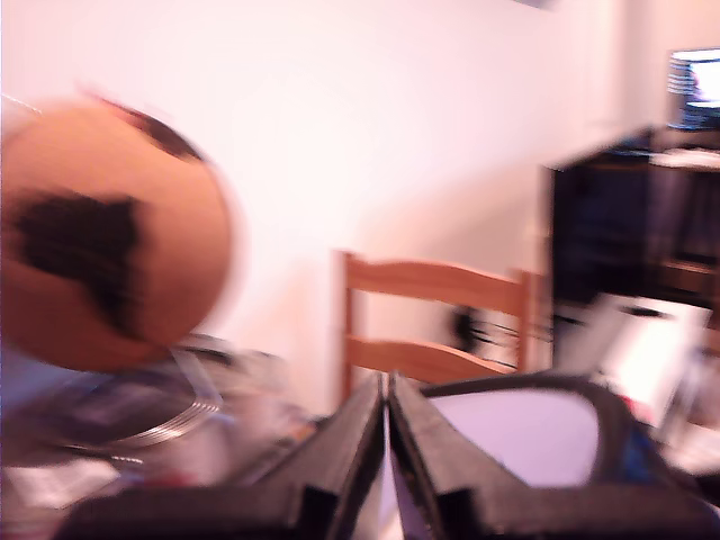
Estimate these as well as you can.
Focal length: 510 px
larger camera distance pixel (347, 435) or pixel (206, 495) ... Pixel (347, 435).
larger camera distance pixel (399, 410) or pixel (475, 509) ... Pixel (399, 410).
larger camera distance pixel (497, 506) or pixel (341, 446) ... Pixel (341, 446).
